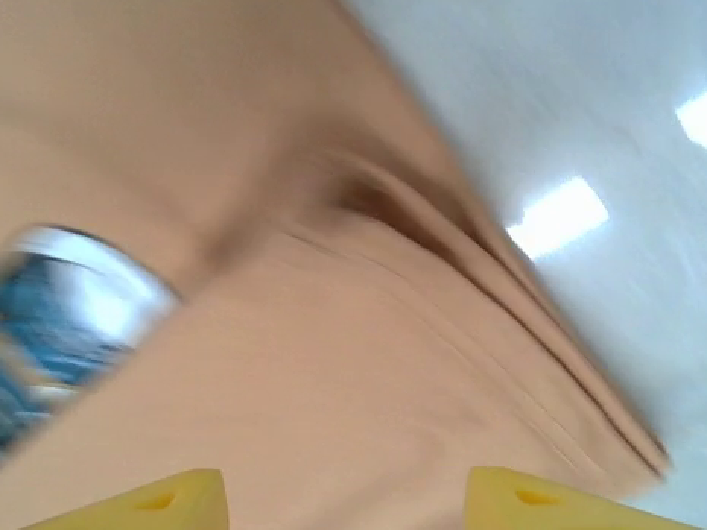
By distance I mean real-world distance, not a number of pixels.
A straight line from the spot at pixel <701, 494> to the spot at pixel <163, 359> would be 15.1 centimetres long.
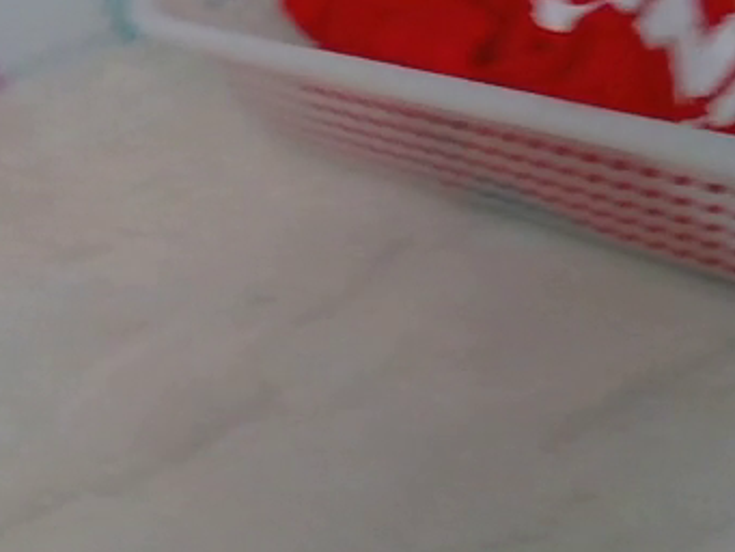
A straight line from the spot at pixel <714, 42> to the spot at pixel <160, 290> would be 25.8 centimetres long.
